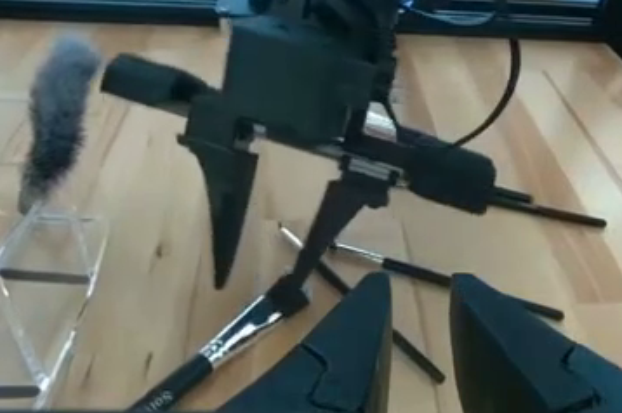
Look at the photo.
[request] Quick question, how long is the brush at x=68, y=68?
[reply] 0.068 meters
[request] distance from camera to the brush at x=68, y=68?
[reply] 0.217 meters
